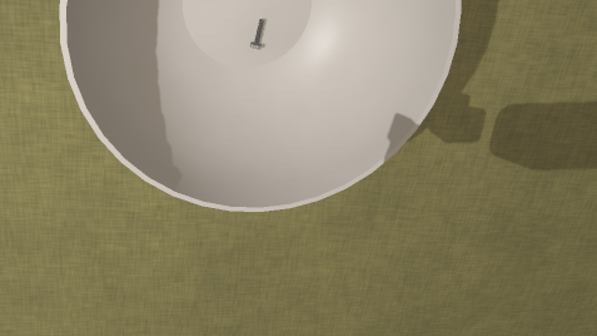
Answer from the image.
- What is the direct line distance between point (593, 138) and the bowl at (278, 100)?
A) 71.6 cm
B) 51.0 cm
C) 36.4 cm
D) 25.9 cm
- D) 25.9 cm
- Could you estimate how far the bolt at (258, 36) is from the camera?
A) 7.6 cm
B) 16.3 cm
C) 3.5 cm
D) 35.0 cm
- D) 35.0 cm
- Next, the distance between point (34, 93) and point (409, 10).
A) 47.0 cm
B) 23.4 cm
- B) 23.4 cm
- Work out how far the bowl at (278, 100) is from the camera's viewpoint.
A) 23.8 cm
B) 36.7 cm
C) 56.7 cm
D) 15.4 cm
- B) 36.7 cm
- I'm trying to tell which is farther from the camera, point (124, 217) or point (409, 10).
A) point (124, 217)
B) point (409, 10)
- A) point (124, 217)
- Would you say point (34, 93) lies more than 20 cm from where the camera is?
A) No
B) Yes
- B) Yes
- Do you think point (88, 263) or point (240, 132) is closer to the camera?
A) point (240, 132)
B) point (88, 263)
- A) point (240, 132)
